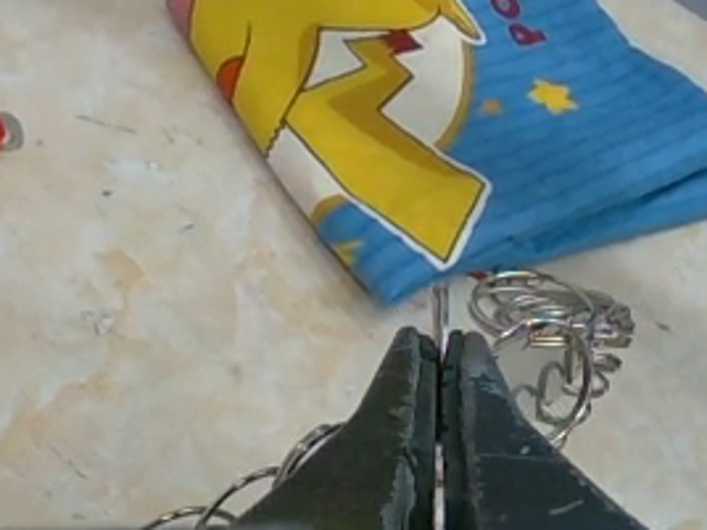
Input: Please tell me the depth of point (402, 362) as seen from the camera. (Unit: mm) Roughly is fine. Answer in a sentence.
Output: Its depth is about 132mm.
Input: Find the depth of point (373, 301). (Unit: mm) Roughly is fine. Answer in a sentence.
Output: I'd estimate 420mm.
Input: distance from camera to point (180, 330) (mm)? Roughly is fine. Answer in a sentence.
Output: Point (180, 330) sits about 383mm away.
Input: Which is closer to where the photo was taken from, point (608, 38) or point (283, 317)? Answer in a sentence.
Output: That's point (283, 317).
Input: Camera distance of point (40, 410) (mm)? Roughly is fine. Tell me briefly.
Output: Roughly 349mm from the viewpoint.
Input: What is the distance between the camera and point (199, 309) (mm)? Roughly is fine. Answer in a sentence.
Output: Its depth is about 392mm.
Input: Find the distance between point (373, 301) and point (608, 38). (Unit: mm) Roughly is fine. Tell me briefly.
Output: About 231mm.
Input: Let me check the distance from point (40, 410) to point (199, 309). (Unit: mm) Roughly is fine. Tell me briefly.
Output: Around 70mm, point to point.
